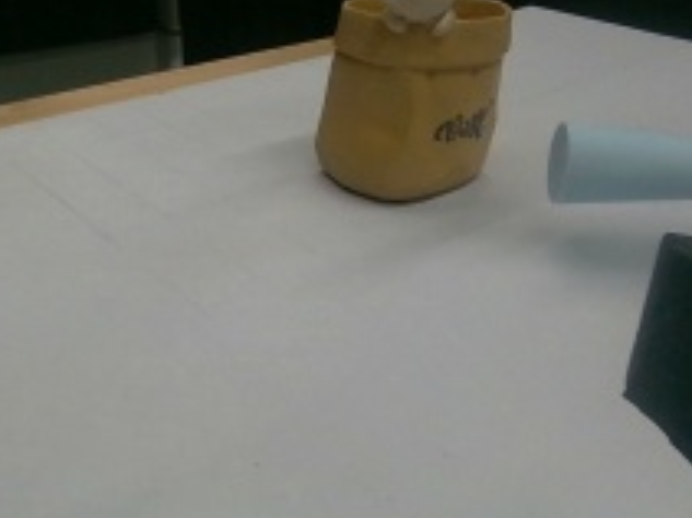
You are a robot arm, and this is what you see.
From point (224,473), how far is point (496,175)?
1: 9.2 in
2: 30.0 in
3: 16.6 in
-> 1
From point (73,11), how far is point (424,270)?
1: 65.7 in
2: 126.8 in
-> 1
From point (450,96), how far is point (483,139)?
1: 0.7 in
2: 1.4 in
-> 2
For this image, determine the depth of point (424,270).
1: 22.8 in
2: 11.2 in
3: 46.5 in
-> 2
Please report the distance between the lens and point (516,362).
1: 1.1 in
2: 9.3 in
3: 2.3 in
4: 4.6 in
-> 2
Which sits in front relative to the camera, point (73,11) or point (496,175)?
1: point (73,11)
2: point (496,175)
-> 2
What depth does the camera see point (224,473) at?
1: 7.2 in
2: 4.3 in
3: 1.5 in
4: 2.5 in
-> 1
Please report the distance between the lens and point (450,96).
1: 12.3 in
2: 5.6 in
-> 1
